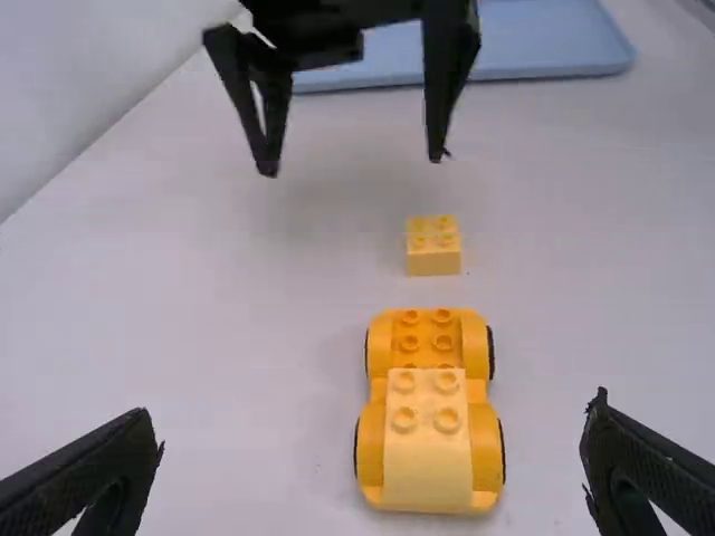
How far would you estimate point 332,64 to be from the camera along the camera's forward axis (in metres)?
0.264

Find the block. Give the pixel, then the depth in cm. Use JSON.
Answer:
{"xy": [434, 258], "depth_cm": 26.5}

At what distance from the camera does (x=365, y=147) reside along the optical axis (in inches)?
15.61

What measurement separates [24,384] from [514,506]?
0.904 feet

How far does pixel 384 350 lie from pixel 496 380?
0.201 feet

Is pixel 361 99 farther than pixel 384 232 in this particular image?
Yes

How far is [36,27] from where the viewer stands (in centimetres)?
43.4

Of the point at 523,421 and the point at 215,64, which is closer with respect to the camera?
the point at 523,421

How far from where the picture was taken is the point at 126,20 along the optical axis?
1.798 feet

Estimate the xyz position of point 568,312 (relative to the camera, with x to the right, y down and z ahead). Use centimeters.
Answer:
(11.2, 2.2, 24.2)

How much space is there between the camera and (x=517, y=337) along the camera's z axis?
0.235 metres

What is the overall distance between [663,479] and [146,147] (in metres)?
0.501

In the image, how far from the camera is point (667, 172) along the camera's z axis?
31.9 cm

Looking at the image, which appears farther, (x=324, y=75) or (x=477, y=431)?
(x=324, y=75)

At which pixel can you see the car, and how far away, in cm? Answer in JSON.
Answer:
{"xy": [429, 453], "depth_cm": 16.0}

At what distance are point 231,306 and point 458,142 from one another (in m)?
0.239

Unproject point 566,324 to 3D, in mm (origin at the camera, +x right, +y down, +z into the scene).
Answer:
(109, 28, 237)

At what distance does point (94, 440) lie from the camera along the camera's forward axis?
7.6 centimetres

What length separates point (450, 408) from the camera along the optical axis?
168 mm
